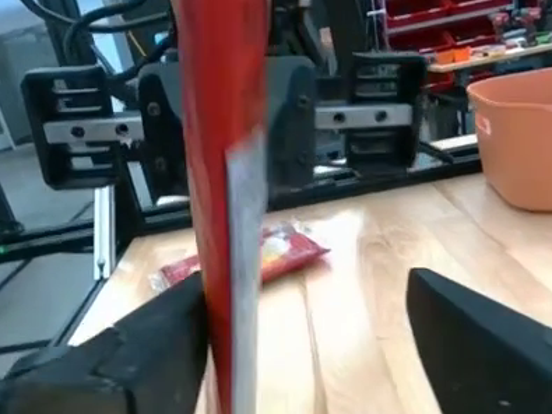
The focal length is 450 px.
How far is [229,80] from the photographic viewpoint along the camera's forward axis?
0.243 ft

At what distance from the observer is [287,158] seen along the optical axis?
7.56 inches

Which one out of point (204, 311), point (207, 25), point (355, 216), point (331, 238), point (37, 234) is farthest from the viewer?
point (37, 234)

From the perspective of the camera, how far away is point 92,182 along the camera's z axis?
21.3 cm

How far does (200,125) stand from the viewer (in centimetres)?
7.6

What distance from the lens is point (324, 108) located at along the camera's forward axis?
0.203m

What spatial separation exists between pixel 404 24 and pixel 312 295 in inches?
146.93

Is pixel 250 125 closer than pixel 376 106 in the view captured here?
Yes

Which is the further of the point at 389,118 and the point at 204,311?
the point at 389,118

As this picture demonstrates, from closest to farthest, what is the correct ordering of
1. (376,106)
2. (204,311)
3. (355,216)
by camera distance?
(204,311), (376,106), (355,216)

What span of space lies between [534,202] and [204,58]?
0.477 meters

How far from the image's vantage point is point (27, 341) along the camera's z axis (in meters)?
1.992

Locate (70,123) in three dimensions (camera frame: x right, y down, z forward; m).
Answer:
(-0.091, -0.037, 0.197)

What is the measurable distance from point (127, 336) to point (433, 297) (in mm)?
59

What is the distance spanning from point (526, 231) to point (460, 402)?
41.3 centimetres

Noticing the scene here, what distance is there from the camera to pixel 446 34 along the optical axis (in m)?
3.525

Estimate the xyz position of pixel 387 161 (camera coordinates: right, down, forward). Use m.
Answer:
(0.053, -0.022, 0.217)

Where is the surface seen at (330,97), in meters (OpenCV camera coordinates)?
(0.025, -0.051, 0.212)

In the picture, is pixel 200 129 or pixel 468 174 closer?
pixel 200 129

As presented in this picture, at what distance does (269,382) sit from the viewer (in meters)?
0.315

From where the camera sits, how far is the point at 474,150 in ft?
2.044

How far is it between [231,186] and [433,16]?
13.310ft

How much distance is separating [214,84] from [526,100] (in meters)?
0.587
